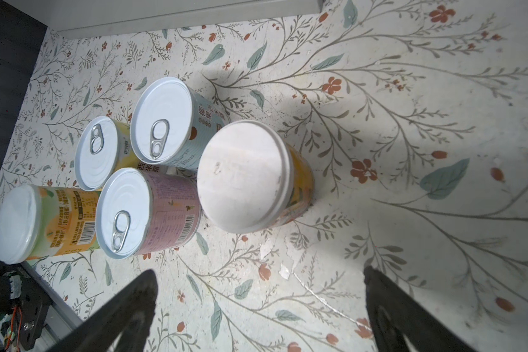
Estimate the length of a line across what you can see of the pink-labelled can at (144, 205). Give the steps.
Real span: about 6.9 cm
Endpoints: (137, 170), (155, 251)
Span in the image = sqrt((155 - 137)^2 + (251 - 170)^2) = 83 px
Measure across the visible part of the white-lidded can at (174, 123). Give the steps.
Real span: about 7.1 cm
Endpoints: (149, 163), (195, 91)
Span in the image = sqrt((195 - 149)^2 + (163 - 91)^2) = 85 px
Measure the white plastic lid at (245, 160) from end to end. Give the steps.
Real span: about 6.3 cm
Endpoints: (245, 120), (245, 232)
Span in the image = 232 - 120 = 112 px
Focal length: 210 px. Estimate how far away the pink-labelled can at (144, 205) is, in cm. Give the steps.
Distance from the camera = focal length * real span / span in the image = 210 * 6.9 / 83 = 17.5 cm
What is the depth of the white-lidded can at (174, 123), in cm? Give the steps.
Distance from the camera = focal length * real span / span in the image = 210 * 7.1 / 85 = 17.5 cm
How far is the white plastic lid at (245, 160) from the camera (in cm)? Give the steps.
Distance from the camera = focal length * real span / span in the image = 210 * 6.3 / 112 = 11.8 cm
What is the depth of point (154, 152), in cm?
18.5
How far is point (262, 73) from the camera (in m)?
0.224
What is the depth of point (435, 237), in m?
0.141
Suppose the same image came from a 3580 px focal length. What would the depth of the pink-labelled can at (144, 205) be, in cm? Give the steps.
Distance from the camera = focal length * real span / span in the image = 3580 * 6.9 / 83 = 297.6 cm
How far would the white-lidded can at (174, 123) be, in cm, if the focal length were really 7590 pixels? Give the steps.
Distance from the camera = focal length * real span / span in the image = 7590 * 7.1 / 85 = 634.0 cm
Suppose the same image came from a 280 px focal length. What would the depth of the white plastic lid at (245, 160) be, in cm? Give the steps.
Distance from the camera = focal length * real span / span in the image = 280 * 6.3 / 112 = 15.8 cm
